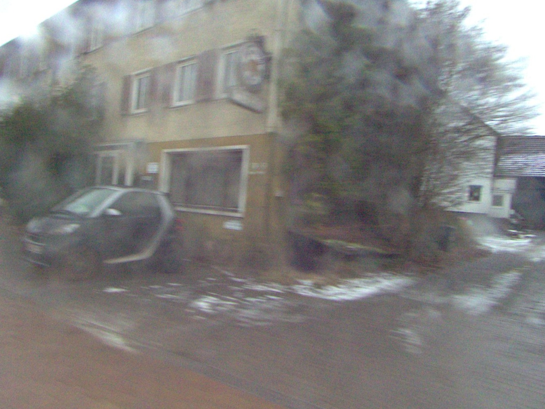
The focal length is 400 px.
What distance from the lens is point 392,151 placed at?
1158cm

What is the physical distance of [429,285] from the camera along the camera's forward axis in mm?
9431

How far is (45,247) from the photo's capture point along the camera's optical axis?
595 centimetres

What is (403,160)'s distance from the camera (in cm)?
1256

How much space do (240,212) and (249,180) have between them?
0.76 m

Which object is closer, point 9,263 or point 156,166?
point 9,263

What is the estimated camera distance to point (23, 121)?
11180 millimetres

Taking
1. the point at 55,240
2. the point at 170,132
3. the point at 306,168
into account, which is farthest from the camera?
the point at 170,132

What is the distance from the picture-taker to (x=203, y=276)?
774cm

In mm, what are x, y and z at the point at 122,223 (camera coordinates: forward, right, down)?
(6580, -2545, 302)

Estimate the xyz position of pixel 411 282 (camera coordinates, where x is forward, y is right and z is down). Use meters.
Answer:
(9.13, 3.09, 1.69)

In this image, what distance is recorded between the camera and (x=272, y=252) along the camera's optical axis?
8.73 meters

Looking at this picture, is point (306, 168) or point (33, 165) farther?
point (33, 165)

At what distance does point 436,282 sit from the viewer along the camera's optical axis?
9.83m

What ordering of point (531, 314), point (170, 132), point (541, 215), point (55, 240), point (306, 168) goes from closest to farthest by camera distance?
point (55, 240) < point (531, 314) < point (306, 168) < point (170, 132) < point (541, 215)

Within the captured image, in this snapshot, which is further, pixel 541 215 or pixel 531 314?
pixel 541 215

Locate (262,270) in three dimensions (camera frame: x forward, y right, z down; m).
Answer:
(8.44, -0.22, 1.34)

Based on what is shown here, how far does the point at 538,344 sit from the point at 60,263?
6839mm

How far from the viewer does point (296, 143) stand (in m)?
9.19

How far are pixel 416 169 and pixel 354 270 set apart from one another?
4914 millimetres

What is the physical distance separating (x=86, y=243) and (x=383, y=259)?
272 inches

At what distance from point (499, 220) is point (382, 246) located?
26737 mm

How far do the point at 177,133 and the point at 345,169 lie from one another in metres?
4.59
